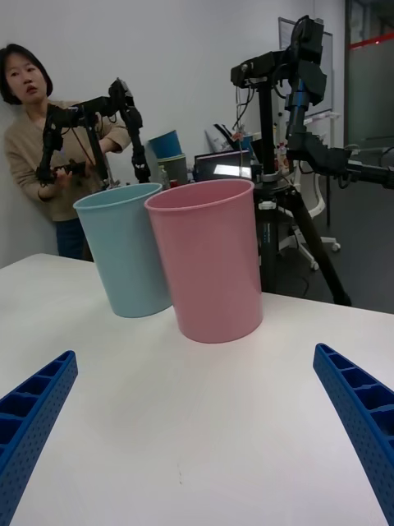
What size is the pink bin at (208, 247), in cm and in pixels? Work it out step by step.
Physical size ≈ 26.2 cm
Opposite edges: (198, 184), (210, 342)
Size in the image = √((210 - 198)² + (342 - 184)²) = 158 px
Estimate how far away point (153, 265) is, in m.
0.58
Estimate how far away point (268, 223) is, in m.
0.76
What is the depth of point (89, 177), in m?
1.54
